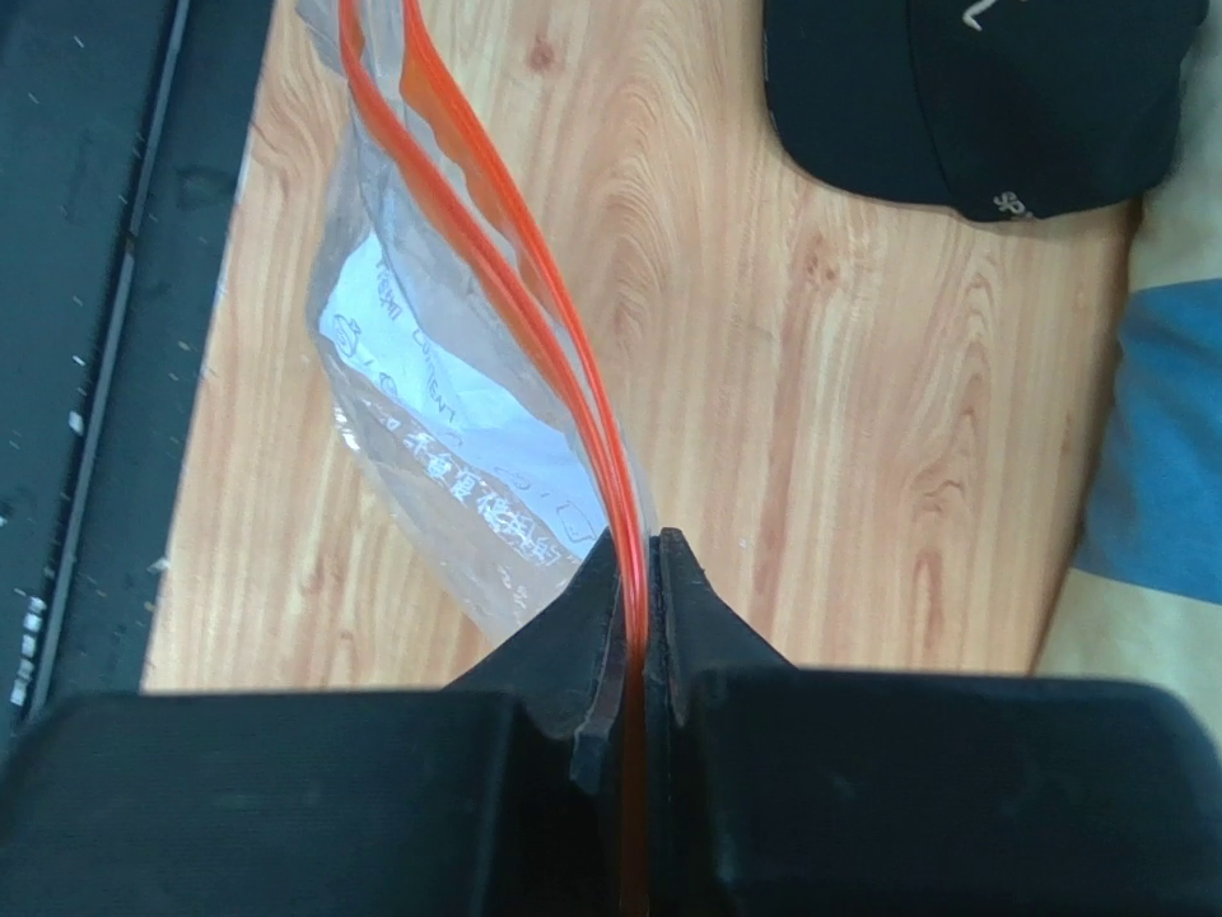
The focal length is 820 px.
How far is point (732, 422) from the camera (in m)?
0.405
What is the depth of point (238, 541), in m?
0.338
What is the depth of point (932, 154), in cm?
42.2
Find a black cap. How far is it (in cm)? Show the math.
Pixel: (989, 106)
Endpoints: (770, 110), (1179, 110)
Apparent size = 1179 − 770 = 409 px
Physical size ≈ 20.7 cm
Depth = focal length × physical size / apparent size = 820 × 20.7 / 409 = 41.5 cm
